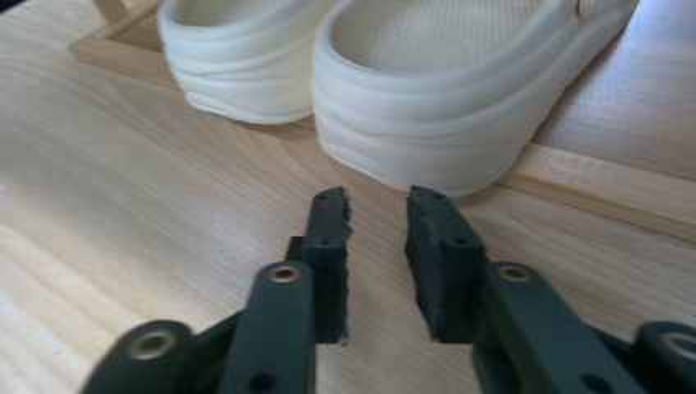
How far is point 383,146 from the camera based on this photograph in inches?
5.20

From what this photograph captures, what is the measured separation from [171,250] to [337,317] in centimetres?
11.0

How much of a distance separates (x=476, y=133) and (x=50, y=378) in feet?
0.589

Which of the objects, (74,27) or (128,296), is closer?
(128,296)

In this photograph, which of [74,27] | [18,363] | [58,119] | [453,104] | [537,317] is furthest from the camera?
[74,27]

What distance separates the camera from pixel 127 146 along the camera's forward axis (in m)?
0.206

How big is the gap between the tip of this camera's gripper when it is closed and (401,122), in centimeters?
3.4

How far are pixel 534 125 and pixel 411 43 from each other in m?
0.077

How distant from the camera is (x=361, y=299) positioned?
133 millimetres

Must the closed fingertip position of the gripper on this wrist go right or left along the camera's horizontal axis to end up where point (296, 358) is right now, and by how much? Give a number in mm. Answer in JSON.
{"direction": "left", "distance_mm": 16}

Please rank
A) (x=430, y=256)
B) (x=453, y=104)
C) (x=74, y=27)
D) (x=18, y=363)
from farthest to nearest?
(x=74, y=27) > (x=18, y=363) > (x=453, y=104) > (x=430, y=256)

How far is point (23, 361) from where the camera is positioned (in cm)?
13.7

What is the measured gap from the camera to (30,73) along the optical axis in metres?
0.277

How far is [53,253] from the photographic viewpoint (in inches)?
6.56

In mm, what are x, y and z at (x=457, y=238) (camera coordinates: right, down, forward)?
(22, 9, 73)

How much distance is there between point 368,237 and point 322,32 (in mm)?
86

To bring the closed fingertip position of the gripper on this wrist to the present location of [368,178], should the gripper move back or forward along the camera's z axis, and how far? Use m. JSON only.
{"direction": "forward", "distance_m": 0.054}

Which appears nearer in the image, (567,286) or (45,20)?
(567,286)

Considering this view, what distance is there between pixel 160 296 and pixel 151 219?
4.3 cm

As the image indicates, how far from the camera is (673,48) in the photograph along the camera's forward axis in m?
0.184

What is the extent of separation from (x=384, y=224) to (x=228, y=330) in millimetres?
95

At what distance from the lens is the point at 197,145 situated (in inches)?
7.78

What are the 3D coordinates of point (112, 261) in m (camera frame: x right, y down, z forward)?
(-0.106, 0.029, 0.159)

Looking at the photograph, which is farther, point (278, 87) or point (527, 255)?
point (278, 87)

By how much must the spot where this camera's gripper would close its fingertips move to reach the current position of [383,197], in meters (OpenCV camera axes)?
(0.007, -0.006, 0.046)

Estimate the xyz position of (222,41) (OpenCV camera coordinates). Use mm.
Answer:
(-50, -61, 141)

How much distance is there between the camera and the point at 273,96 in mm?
159
